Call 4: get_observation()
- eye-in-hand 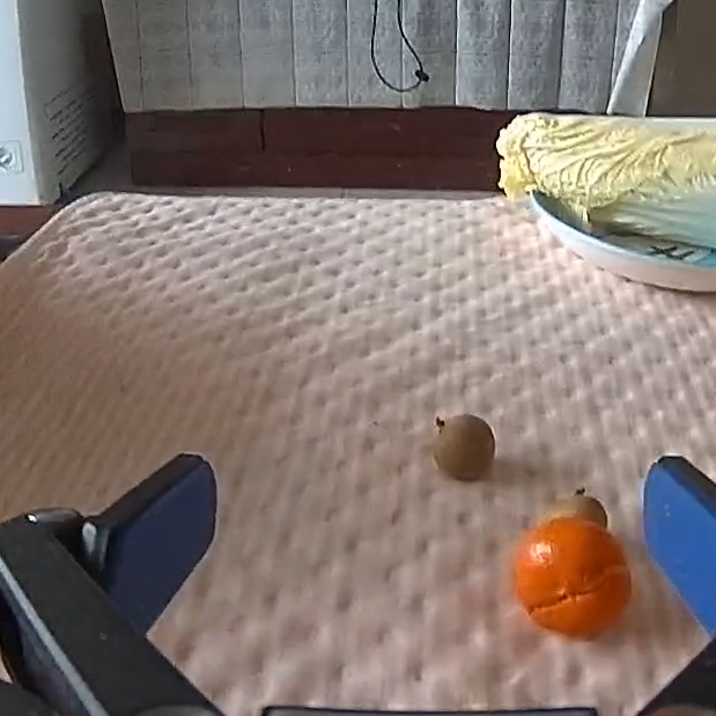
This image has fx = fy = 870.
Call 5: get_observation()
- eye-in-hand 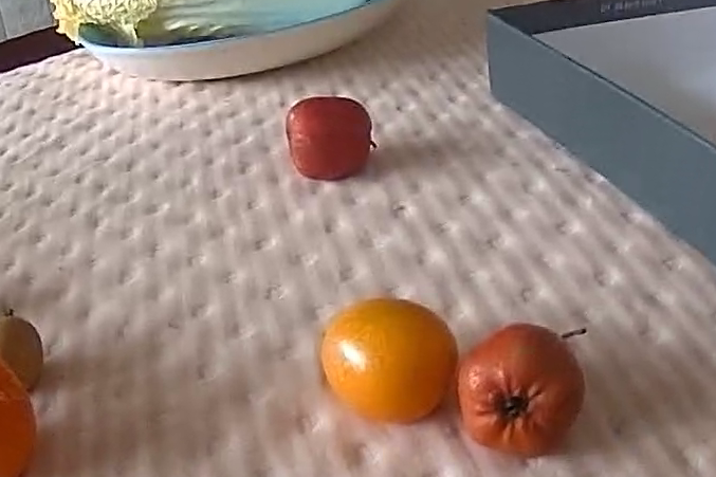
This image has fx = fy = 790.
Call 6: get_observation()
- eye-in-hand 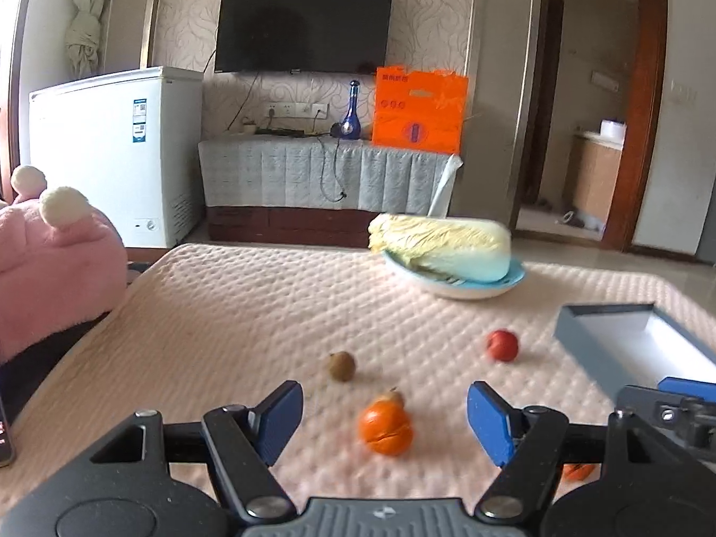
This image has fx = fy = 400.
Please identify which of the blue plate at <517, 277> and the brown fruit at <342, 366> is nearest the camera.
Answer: The brown fruit.
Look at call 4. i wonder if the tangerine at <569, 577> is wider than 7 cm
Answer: No.
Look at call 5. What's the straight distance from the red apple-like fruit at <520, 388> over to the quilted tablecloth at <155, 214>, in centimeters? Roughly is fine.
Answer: 19 cm.
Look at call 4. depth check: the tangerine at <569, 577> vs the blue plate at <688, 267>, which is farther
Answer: The blue plate.
